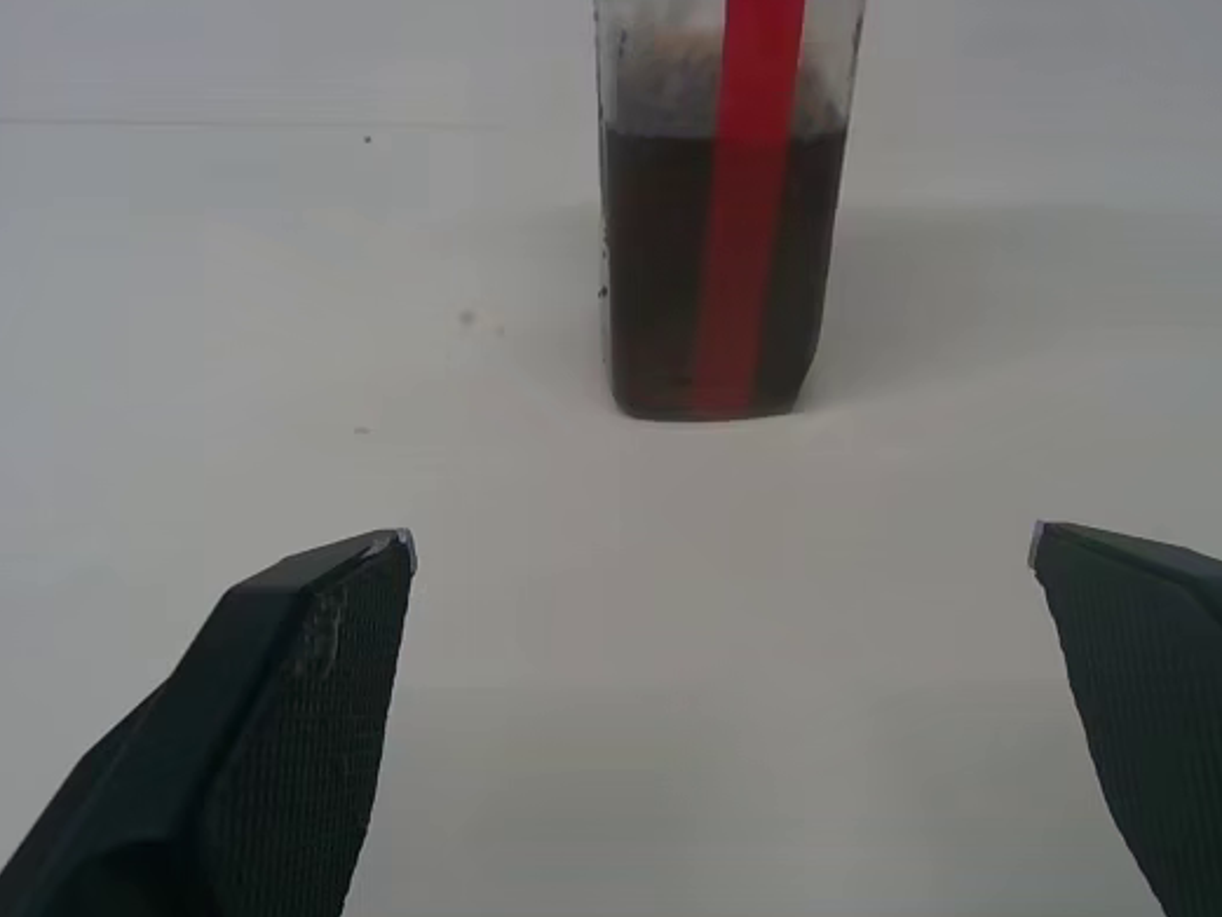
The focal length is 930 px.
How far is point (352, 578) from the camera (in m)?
0.08
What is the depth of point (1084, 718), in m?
0.09
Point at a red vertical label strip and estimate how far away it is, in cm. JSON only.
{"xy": [740, 109], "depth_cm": 15.6}
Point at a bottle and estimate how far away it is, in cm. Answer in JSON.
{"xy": [730, 8], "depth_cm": 14.8}
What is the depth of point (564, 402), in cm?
19.3
